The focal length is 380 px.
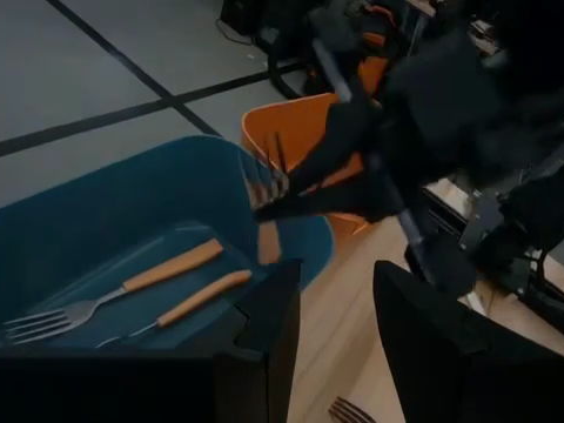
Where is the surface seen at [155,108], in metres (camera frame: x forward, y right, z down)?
(1.947, -0.626, -0.512)

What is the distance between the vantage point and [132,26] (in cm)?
241.0

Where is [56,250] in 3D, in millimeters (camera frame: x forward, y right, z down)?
(314, -179, 32)

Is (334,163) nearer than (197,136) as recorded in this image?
Yes

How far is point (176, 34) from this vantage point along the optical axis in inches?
100.25

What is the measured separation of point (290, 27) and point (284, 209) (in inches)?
106.97

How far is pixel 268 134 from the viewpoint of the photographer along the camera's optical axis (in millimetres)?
493

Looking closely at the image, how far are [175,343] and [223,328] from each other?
318 mm

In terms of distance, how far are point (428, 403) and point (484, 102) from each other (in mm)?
151

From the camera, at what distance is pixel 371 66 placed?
236.8cm

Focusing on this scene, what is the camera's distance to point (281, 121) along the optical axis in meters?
0.498

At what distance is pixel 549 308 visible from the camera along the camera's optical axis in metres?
0.548

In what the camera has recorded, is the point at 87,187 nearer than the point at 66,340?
Yes

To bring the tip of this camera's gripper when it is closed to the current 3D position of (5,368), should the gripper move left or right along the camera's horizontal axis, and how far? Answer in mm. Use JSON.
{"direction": "left", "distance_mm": 43}

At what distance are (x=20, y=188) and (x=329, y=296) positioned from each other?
1.349 meters

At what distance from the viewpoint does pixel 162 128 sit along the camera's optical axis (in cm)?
185.8

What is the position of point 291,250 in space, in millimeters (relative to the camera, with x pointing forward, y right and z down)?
(400, 11, 41)

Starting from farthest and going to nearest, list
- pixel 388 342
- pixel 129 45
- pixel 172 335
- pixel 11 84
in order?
pixel 129 45
pixel 11 84
pixel 172 335
pixel 388 342

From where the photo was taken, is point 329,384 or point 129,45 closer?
point 329,384

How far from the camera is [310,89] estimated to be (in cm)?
260.6

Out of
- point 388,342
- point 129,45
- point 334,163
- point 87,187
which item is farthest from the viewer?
point 129,45

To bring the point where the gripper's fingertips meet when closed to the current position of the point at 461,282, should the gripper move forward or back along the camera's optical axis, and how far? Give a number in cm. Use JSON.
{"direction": "forward", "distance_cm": 8.6}

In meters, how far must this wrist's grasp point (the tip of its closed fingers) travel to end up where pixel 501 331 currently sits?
0.050

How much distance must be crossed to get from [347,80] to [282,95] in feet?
7.787

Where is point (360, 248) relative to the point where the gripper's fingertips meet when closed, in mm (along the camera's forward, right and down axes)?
(419, 92, 32)

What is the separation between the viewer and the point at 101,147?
64.81 inches

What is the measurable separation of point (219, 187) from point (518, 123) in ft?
0.981
